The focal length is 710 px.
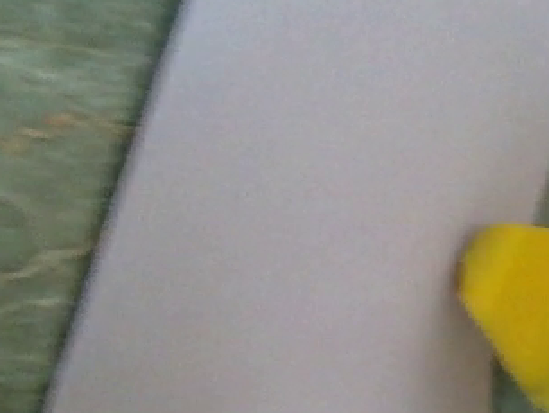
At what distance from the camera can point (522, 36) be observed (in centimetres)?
14.7

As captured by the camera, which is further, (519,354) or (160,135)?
(519,354)

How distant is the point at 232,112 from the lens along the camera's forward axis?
0.103 m

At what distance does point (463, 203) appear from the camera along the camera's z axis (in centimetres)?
14.0

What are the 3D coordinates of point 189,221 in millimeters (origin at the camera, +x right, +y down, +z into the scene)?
(-12, 2, 100)

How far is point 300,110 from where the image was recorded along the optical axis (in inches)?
4.37

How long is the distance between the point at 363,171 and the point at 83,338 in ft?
0.177

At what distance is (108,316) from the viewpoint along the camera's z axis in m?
0.094

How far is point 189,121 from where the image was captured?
99 mm

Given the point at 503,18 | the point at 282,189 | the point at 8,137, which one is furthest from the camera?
the point at 503,18

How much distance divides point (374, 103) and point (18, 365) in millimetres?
69

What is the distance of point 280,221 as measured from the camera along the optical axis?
0.111 metres

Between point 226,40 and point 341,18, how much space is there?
0.073 feet

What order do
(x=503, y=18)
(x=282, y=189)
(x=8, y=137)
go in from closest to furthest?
(x=8, y=137)
(x=282, y=189)
(x=503, y=18)

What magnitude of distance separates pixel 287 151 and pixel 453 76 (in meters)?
0.042

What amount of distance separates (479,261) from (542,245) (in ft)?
0.045

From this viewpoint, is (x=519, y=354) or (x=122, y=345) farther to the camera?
(x=519, y=354)

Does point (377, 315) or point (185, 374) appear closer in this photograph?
point (185, 374)

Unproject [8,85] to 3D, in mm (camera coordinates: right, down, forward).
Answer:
(-29, -13, 84)

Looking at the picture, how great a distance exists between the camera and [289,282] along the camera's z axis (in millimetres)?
113

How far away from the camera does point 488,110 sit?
0.465 ft

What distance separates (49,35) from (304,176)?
4.2 cm

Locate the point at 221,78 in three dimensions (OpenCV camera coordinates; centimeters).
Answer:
(-0.7, -1.7, 10.2)
